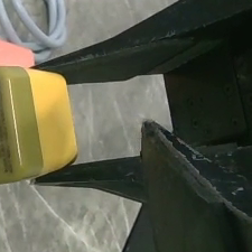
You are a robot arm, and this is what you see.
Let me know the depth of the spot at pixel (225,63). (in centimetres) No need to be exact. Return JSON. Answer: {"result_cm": 19}
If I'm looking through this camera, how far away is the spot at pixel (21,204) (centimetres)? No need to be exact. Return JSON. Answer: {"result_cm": 30}
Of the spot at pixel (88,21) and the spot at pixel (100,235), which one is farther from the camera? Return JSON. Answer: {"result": "spot at pixel (88,21)"}
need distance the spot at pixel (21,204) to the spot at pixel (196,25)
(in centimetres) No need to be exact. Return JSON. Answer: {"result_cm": 18}
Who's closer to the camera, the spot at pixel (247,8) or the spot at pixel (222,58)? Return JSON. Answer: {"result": "spot at pixel (247,8)"}
